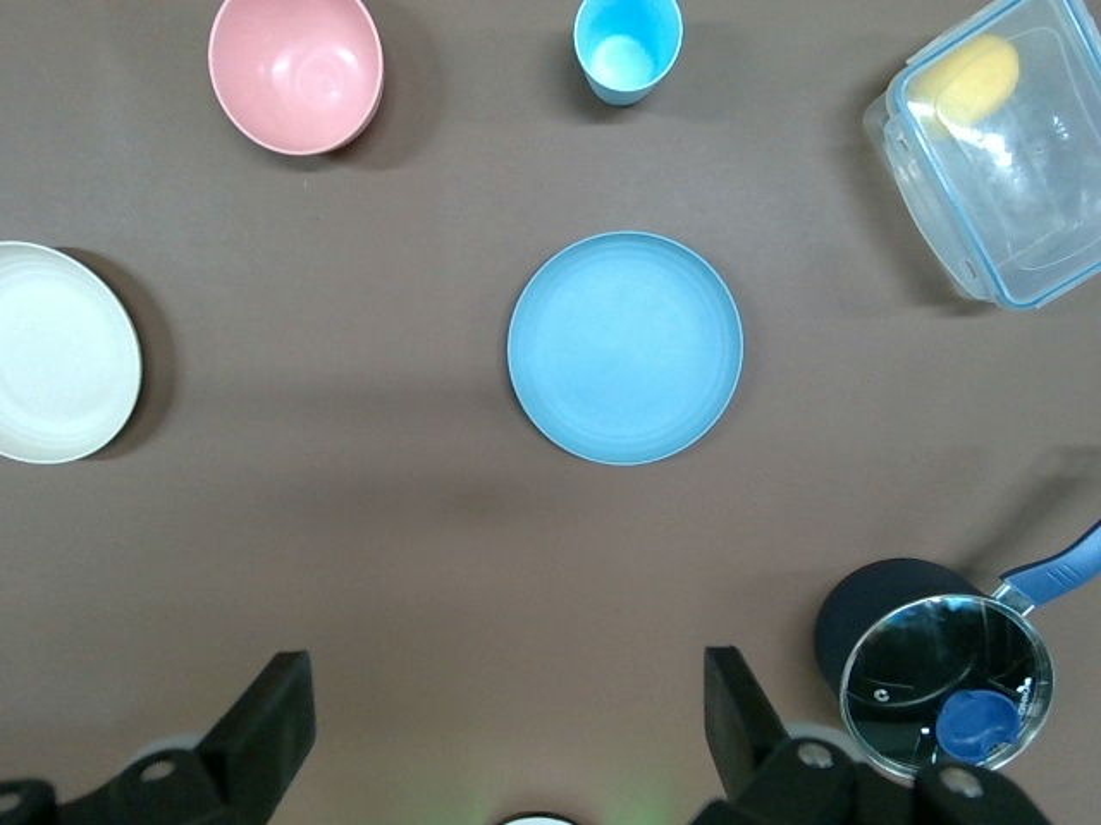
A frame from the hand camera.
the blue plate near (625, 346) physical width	8.1 inches.
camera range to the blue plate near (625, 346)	23.1 inches.
